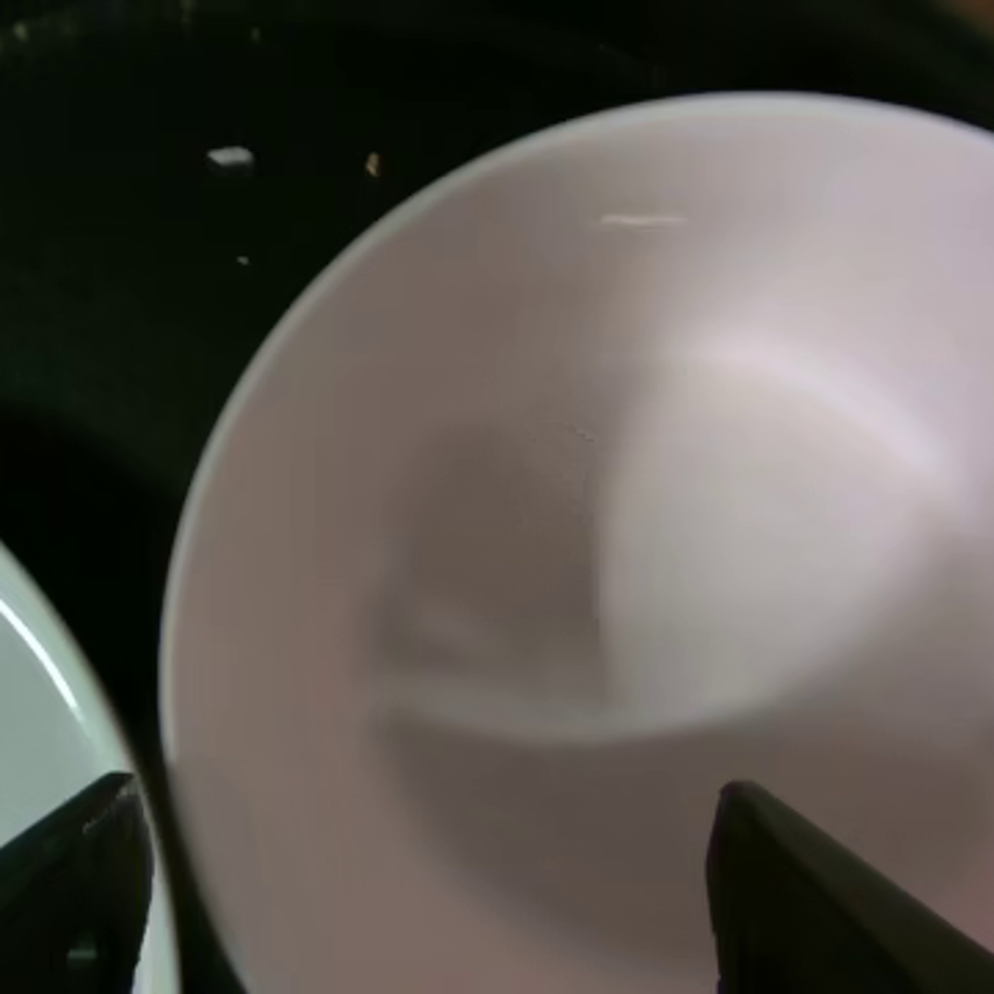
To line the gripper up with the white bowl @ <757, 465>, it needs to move five centimetres to the right.
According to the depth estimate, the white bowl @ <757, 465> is fourteen centimetres from the camera.
